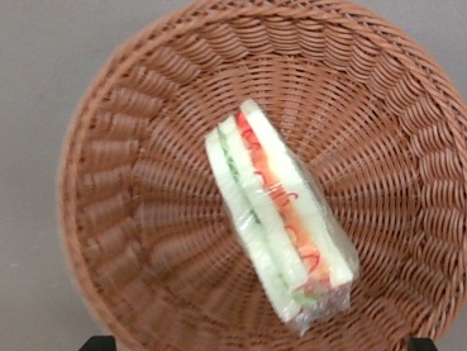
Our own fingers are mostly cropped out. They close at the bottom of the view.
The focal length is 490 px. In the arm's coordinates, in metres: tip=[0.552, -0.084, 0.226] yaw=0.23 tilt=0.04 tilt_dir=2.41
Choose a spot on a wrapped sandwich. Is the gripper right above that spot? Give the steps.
Wrapped sandwich: pixel (280, 212)
Spot straight below the gripper: (283, 257)
Offset right in the image ≈ -0.002 m
Offset up in the image ≈ 0.021 m
Image right, in the arm's axes = (cos(yaw), sin(yaw)) = (cos(0.23), sin(0.23)) = (0.974, 0.228)
Image up, in the arm's axes = (-sin(yaw), cos(yaw)) = (-0.228, 0.974)
Move = offset right × image right + offset up × image up = -0.002 × (0.974, 0.228) + 0.021 × (-0.228, 0.974) = (-0.007, 0.020) m
Goal = tip + move = (0.552, -0.084) + (-0.007, 0.020) = (0.545, -0.064) m
Length of the move = √((-0.007)² + 0.020²) = 0.021 m
Lined up (within 0.02 m)? 0.021 ≥ 0.02, so no
